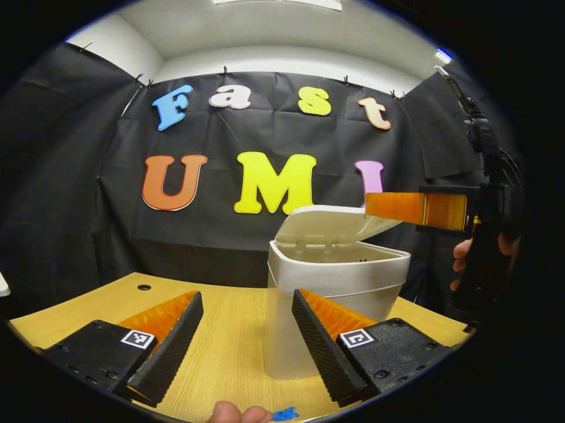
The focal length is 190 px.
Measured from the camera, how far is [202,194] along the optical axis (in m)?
0.718

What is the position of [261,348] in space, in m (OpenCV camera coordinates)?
(-0.030, 0.339, 0.306)

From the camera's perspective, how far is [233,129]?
0.789 m

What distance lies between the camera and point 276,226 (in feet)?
2.465

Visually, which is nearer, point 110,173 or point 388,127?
point 110,173

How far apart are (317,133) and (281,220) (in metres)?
0.529

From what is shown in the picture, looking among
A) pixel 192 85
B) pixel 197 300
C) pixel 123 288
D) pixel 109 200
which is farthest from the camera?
pixel 192 85

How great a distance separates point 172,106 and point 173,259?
2.954 feet

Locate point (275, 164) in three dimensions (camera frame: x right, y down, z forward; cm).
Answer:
(-2.5, -23.3, 80.2)

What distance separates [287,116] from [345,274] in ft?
2.952

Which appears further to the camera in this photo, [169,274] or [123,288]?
[169,274]

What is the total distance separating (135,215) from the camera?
61.5 centimetres

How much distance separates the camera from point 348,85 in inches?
37.15

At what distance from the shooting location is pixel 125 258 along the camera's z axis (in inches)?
23.18

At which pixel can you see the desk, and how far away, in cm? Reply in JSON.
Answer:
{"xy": [224, 352], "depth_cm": 26.8}

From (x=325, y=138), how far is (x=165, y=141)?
2.600 feet

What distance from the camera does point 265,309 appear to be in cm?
50.3

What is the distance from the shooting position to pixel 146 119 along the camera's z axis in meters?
0.690
